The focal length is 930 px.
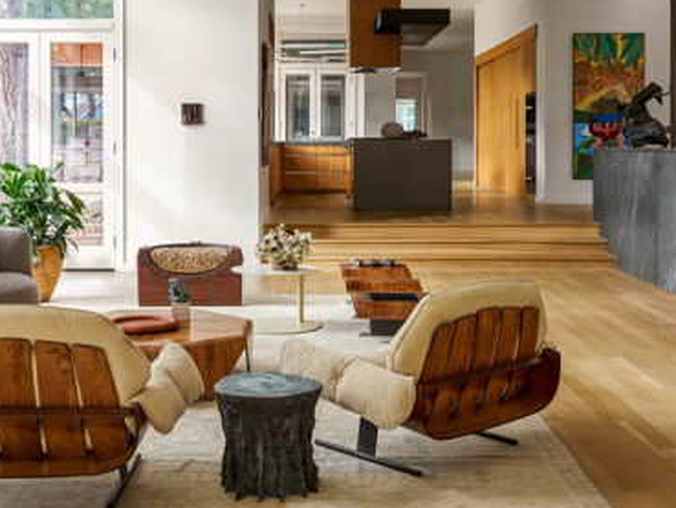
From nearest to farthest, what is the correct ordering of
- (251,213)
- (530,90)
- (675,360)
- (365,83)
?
(675,360), (251,213), (530,90), (365,83)

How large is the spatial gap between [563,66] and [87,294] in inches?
262

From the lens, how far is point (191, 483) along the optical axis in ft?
10.8

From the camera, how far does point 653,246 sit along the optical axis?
25.3 ft

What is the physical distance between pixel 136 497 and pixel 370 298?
8.22 ft

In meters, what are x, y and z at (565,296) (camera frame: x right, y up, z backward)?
(1.72, -0.31, -7.15)

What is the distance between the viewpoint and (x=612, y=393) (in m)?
4.47

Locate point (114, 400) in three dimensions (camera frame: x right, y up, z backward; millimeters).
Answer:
(-660, -428, -2768)

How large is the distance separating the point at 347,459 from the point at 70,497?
100cm

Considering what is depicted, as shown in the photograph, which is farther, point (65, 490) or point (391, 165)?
point (391, 165)

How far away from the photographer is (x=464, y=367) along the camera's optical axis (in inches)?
128

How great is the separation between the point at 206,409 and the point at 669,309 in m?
3.82

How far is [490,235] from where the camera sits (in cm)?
891

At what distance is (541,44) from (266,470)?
30.2ft

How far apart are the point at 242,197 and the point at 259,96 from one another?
0.95 meters

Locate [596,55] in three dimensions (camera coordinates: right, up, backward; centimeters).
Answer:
(313, 241, -1115)

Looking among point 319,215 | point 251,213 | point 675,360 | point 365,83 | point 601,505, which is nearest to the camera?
point 601,505

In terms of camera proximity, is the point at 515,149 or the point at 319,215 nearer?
the point at 319,215

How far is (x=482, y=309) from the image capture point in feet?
10.6

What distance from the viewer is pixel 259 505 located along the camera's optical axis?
310cm

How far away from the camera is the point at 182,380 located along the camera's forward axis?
10.5 ft

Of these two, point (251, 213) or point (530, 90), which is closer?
point (251, 213)

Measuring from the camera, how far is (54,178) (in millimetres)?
7470
